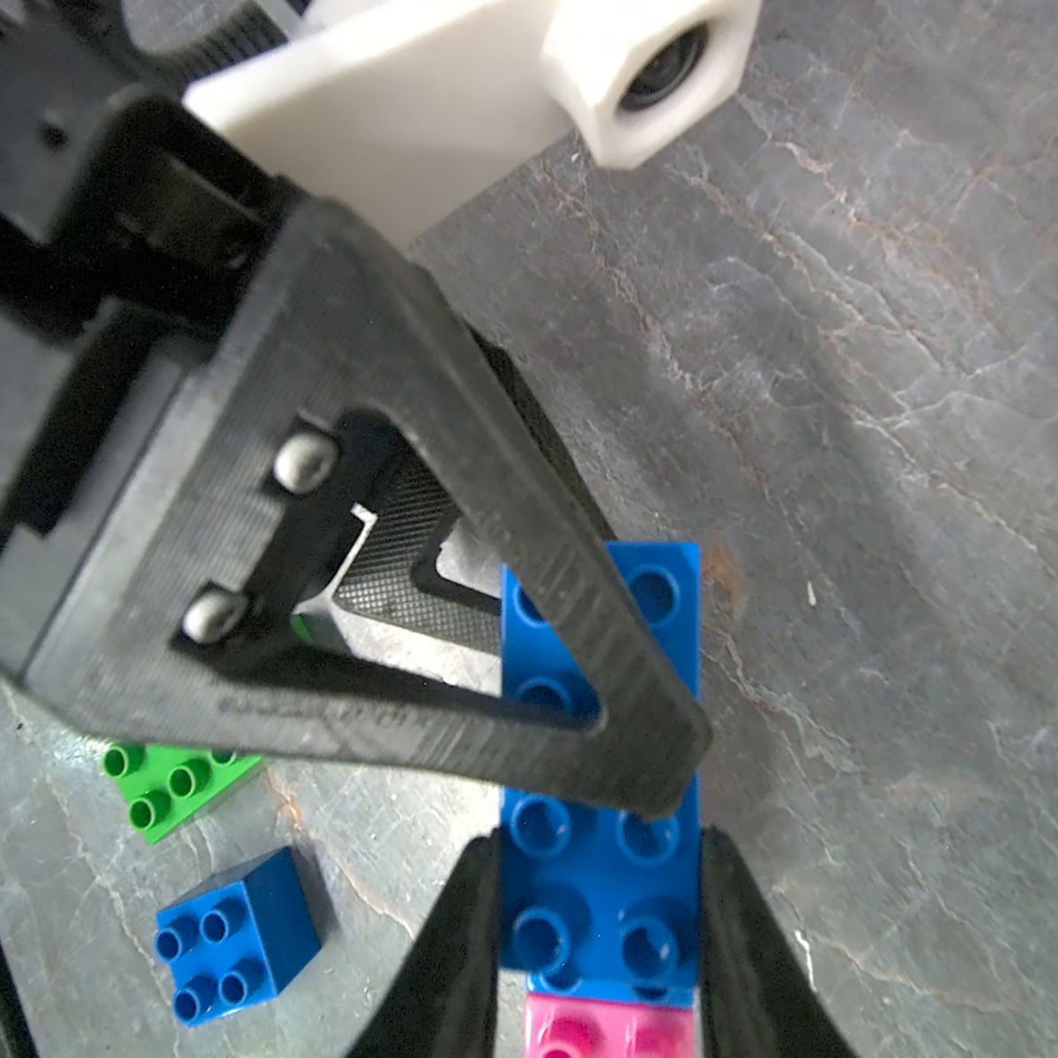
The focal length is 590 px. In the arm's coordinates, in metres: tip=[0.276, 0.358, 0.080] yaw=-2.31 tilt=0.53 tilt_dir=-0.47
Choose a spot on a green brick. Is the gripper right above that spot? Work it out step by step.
Green brick: pixel (170, 780)
Where the gripper would land: (603, 866)
Offset right in the picture ≈ -0.134 m
Offset up in the picture ≈ -0.014 m (measured parallel to the ground, though from here the point appears above the landing spot)
Picture right, in the arm's axes = (cos(yaw), sin(yaw)) = (cos(-2.31), sin(-2.31)) = (-0.674, -0.739)
Picture up, in the arm's axes = (-sin(yaw), cos(yaw)) = (0.739, -0.674)
Move = offset right * picture right + offset up * picture up = -0.134 * (-0.674, -0.739) + (-0.014) * (0.739, -0.674) = (0.080, 0.108) m
Goal = tip + move = (0.276, 0.358) + (0.080, 0.108) = (0.356, 0.466) m
Distance to move = sqrt(0.080^2 + 0.108^2) = 0.134 m
Lined up (within 0.02 m)? 0.134 >= 0.02, so no
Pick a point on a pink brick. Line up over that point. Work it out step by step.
Pink brick: pixel (570, 1026)
Where the gripper would land: (603, 866)
Offset right in the picture ≈ -0.006 m
Offset up in the picture ≈ -0.023 m
Picture right, in the arm's axes = (cos(yaw), sin(yaw)) = (cos(-2.31), sin(-2.31)) = (-0.674, -0.739)
Picture up, in the arm's axes = (-sin(yaw), cos(yaw)) = (0.739, -0.674)
Move = offset right * picture right + offset up * picture up = -0.006 * (-0.674, -0.739) + (-0.023) * (0.739, -0.674) = (-0.013, 0.020) m
Goal = tip + move = (0.276, 0.358) + (-0.013, 0.020) = (0.263, 0.378) m
Distance to move = sqrt((-0.013)^2 + 0.020^2) = 0.024 m
Lined up to begin with (within 0.02 m)? 0.024 >= 0.02, so no
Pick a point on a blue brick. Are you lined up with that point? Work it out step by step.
Blue brick: pixel (235, 935)
Where the gripper would land: (603, 866)
Offset right in the picture ≈ -0.116 m
Offset up in the picture ≈ -0.055 m
Picture right, in the arm's axes = (cos(yaw), sin(yaw)) = (cos(-2.31), sin(-2.31)) = (-0.674, -0.739)
Picture up, in the arm's axes = (-sin(yaw), cos(yaw)) = (0.739, -0.674)
Move = offset right * picture right + offset up * picture up = -0.116 * (-0.674, -0.739) + (-0.055) * (0.739, -0.674) = (0.038, 0.123) m
Goal = tip + move = (0.276, 0.358) + (0.038, 0.123) = (0.314, 0.481) m
Distance to move = sqrt(0.038^2 + 0.123^2) = 0.129 m
Lined up (within 0.02 m)? 0.129 >= 0.02, so no
